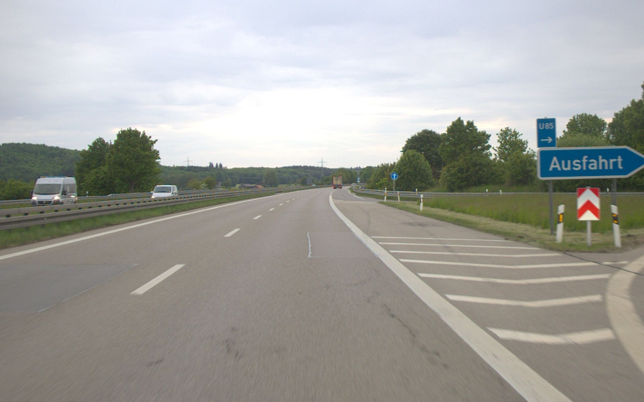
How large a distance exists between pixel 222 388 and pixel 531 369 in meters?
2.60

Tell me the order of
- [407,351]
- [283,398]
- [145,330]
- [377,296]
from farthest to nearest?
[377,296], [145,330], [407,351], [283,398]

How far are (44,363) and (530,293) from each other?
8249 mm

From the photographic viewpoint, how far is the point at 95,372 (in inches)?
367

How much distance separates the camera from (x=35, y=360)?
9.80 meters

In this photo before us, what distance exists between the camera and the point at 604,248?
2683 cm

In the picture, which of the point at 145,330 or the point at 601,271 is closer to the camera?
the point at 145,330

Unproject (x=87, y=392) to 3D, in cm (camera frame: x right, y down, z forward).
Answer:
(-169, 138, 843)

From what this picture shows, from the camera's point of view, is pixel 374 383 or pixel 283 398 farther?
pixel 374 383

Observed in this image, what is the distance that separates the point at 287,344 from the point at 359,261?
11.7 metres

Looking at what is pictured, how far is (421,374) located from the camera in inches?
366

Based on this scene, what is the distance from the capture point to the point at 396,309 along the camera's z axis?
14.0 metres

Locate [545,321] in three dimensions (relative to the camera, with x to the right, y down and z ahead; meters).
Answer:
(2.50, 1.33, 13.00)

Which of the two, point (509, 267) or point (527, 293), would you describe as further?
point (509, 267)

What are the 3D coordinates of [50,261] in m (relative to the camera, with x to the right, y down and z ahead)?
(-5.19, 1.16, 22.23)

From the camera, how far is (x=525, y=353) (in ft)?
34.0

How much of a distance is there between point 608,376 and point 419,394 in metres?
1.73

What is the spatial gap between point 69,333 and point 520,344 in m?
4.42

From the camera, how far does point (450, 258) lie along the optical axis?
76.8 feet

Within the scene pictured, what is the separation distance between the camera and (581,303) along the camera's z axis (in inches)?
585

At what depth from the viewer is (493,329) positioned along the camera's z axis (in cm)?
1220

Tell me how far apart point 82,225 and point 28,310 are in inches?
934

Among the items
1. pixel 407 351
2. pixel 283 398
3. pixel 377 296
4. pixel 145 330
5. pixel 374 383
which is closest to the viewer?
pixel 283 398
